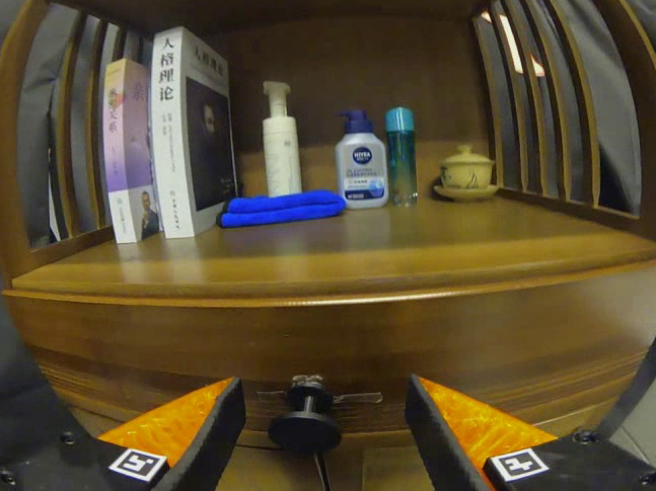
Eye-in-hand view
Prompt: Looking at this photo, what's the depth of the lidded cup at (x=465, y=171)? Measure in centimetres.
Response: About 38 cm

Prompt: Which has more distance from the camera: the countertop at (x=334, y=255) or the blue pump at (x=360, y=161)?
Response: The blue pump

Prompt: Please verify whether the lens is less than 100 cm from the teal bottle at (x=399, y=154). True or false?
Response: True

Prompt: Tell me how far into the scene the folded blue cloth at (x=281, y=209) sits, measured from the camera. Measure in centimetres.
Response: About 34 cm

